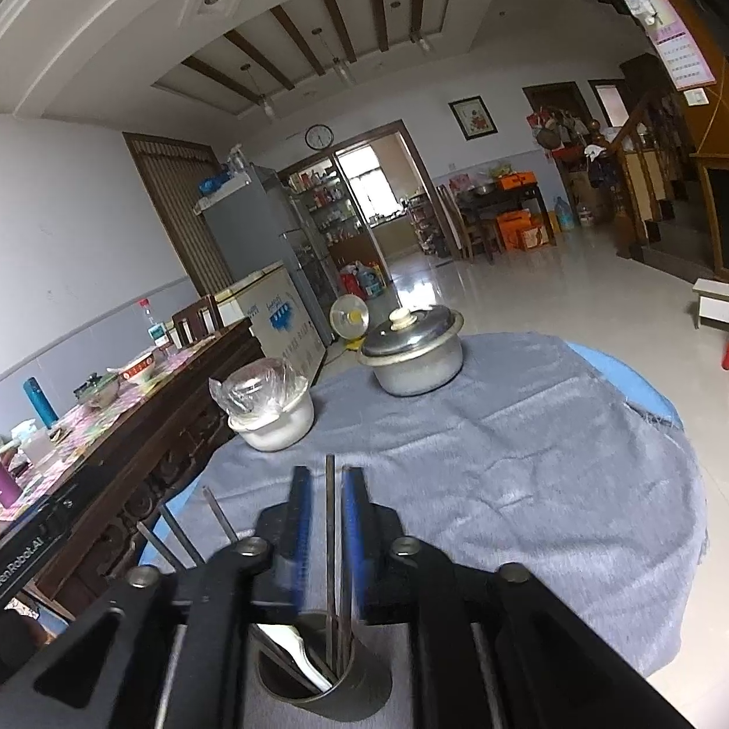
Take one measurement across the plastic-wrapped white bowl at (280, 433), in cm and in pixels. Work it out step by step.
Real span ≈ 14.8 cm
Edge pixels: (242, 438), (313, 412)
Apparent span = sqrt((313 - 242)^2 + (438 - 412)^2) = 76 px
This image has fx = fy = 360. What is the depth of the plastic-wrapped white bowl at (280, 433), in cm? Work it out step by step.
Distance = focal length * real span / apparent span = 360 * 14.8 / 76 = 70.1 cm
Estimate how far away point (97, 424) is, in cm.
73.2
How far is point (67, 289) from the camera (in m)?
1.50
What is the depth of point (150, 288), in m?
2.15
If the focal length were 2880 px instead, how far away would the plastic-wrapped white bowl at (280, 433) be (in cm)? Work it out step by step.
Distance = focal length * real span / apparent span = 2880 * 14.8 / 76 = 560.8 cm
